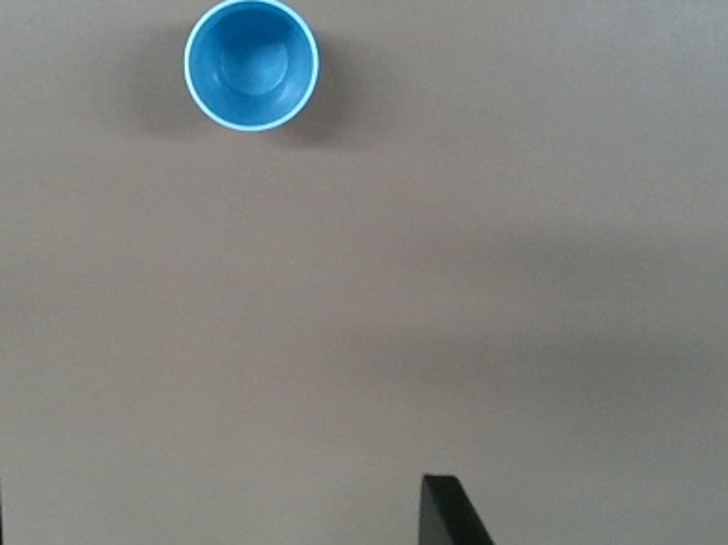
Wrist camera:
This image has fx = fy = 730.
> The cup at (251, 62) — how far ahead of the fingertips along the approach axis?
About 38.1 centimetres, forward only.
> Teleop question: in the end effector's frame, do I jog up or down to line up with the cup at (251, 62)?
It's up.
